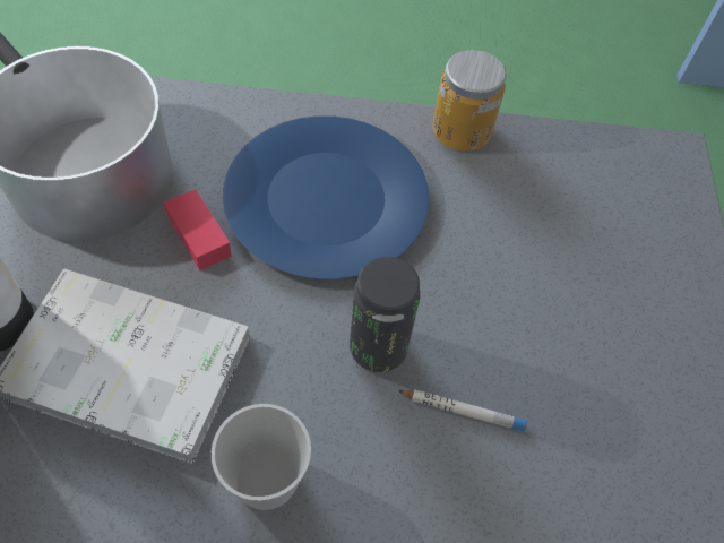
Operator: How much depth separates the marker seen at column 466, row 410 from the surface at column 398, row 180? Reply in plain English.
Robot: With the marker seen at column 466, row 410 set to zero depth, the surface at column 398, row 180 sits at 15.9 cm.
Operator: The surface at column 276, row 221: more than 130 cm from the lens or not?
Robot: No.
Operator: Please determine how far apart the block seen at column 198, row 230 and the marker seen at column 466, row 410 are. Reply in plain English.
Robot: distance from the block seen at column 198, row 230 to the marker seen at column 466, row 410 is roughly 35.8 cm
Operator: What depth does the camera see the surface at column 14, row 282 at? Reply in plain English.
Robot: From the viewpoint of this photo, the surface at column 14, row 282 is 75.7 cm away.
